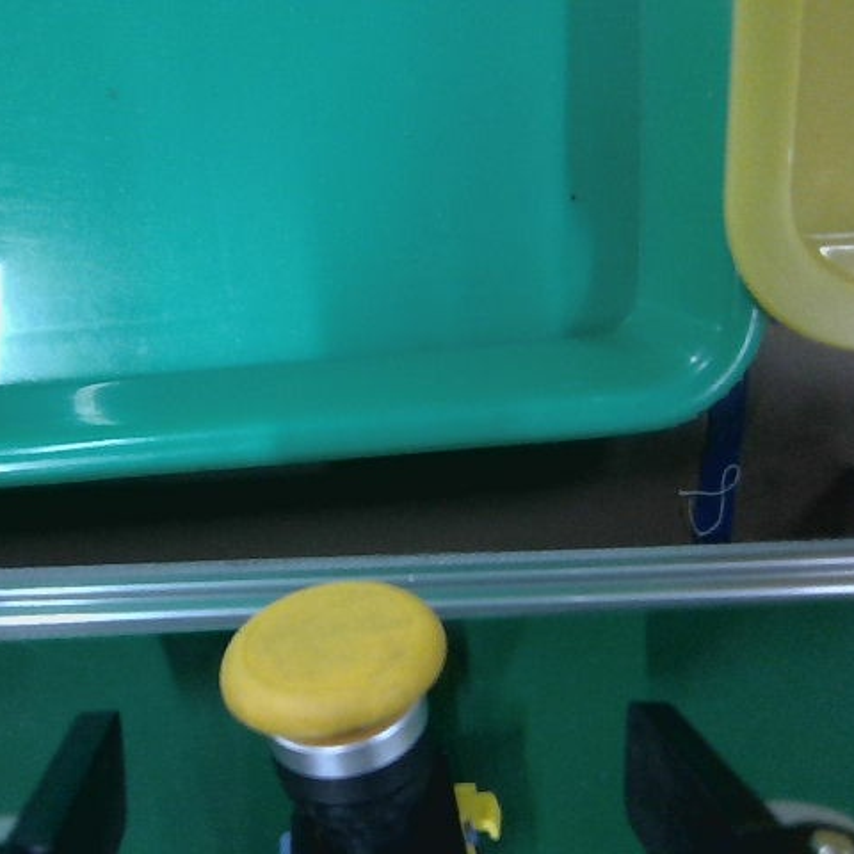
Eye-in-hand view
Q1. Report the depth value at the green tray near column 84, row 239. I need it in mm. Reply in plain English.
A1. 208 mm or so.

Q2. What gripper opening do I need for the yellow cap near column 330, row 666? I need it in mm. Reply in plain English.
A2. That'd be about 38 mm.

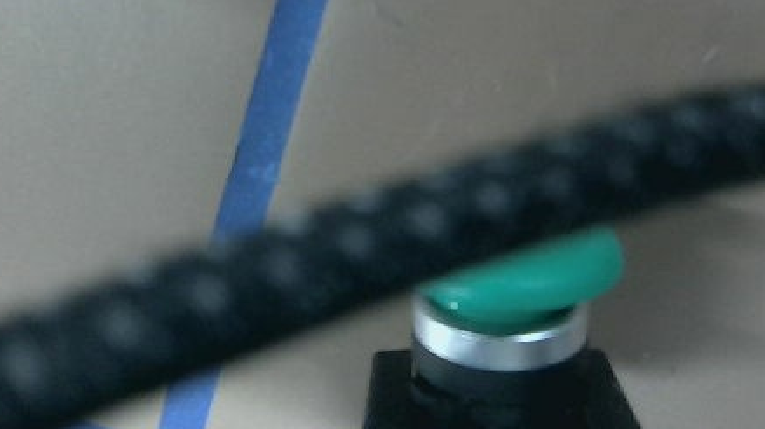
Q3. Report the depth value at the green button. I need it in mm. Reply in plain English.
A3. 134 mm or so.

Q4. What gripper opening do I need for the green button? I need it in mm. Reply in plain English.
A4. That'd be about 12 mm.

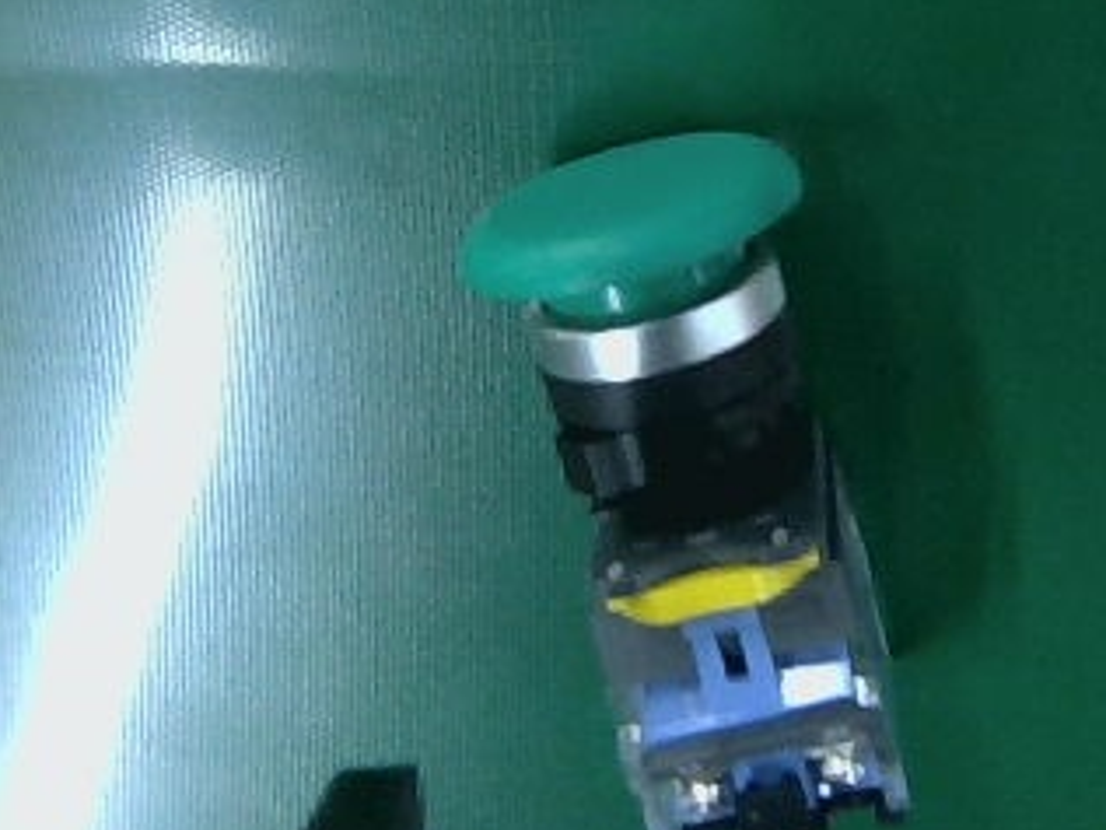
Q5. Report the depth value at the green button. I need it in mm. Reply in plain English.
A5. 175 mm or so.

